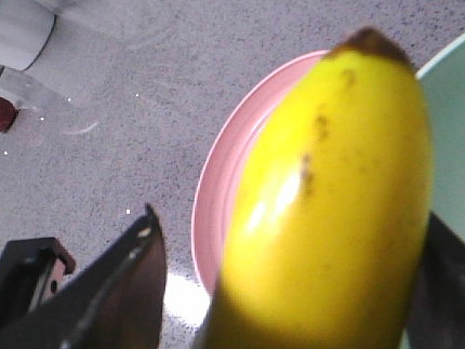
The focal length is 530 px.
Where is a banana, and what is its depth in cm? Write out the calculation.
Position in the image: (324, 241)
Edge pixels: (238, 189), (421, 248)
Apparent size = sqrt((421 - 238)^2 + (248 - 189)^2) = 192 px
True size: about 3.3 cm
Distance = focal length * true size / apparent size = 530 * 3.3 / 192 = 9.1 cm
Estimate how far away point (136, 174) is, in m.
0.567
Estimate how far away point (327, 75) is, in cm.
9.6
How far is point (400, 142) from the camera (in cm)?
8.8
